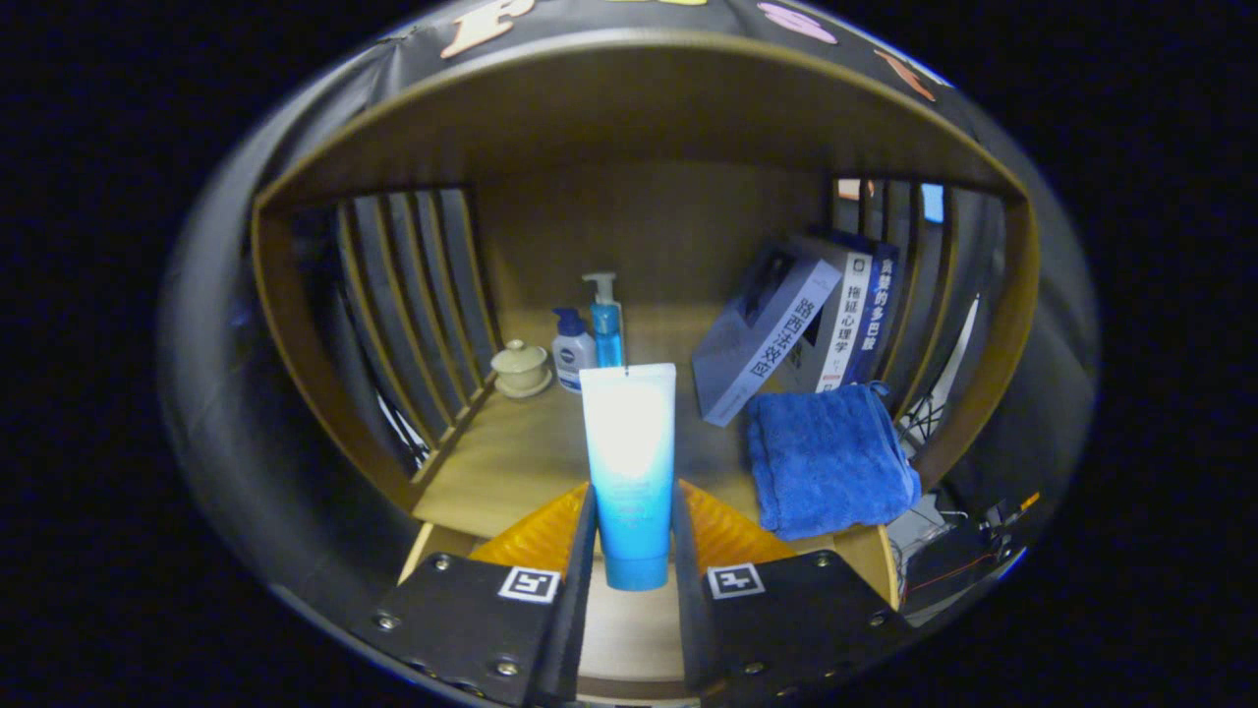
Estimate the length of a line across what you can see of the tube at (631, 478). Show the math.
True size ~ 3.6 cm
Endpoints: (590, 481), (674, 475)
Apparent size = sqrt((674 - 590)**2 + (481 - 475)**2) = 84 px
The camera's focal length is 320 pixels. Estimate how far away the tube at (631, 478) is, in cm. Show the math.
Distance = focal length * true size / apparent size = 320 * 3.6 / 84 = 13.7 cm
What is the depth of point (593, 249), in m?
0.422
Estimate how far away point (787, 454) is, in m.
0.261
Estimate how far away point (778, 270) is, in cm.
34.4
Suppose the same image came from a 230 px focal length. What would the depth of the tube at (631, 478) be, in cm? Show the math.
Distance = focal length * true size / apparent size = 230 * 3.6 / 84 = 9.9 cm
